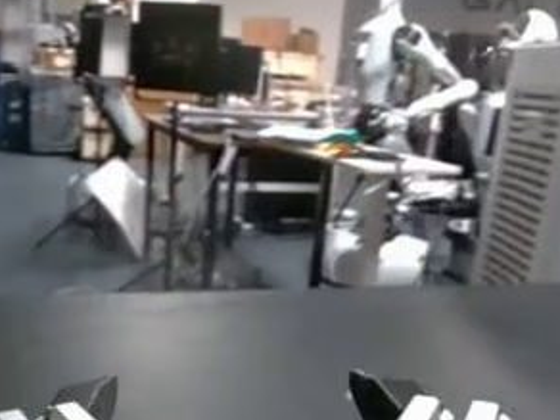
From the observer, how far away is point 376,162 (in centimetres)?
183.9

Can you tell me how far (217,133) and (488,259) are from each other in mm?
1237

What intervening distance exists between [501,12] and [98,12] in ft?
19.10

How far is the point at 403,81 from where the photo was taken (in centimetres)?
305.5

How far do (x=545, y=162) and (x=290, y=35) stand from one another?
6.06 meters

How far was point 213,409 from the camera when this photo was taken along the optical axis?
0.47 metres

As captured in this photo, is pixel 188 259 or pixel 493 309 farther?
pixel 188 259

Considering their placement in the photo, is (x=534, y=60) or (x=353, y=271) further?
(x=353, y=271)

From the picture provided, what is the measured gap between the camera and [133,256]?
331.6cm

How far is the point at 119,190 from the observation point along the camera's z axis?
3.36m

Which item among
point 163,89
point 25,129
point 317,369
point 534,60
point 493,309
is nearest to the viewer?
point 317,369

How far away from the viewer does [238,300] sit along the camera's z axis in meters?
0.69

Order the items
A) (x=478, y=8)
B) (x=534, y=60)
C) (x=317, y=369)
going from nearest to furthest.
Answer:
1. (x=317, y=369)
2. (x=534, y=60)
3. (x=478, y=8)

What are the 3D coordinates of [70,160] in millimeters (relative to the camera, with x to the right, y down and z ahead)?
(-2030, -479, 5916)

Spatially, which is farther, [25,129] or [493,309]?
[25,129]

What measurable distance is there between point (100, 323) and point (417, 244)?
2677 millimetres

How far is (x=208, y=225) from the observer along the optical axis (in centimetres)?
242.0

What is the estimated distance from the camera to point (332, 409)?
1.623 ft

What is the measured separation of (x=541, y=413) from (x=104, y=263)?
2.87 m

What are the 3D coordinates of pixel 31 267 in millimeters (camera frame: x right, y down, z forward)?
(-1233, 284, 3000)

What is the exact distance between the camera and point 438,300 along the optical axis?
2.517ft

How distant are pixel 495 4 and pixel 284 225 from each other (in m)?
4.75

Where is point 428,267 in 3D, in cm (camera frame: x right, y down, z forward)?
(76.8, 30.6, 340.6)
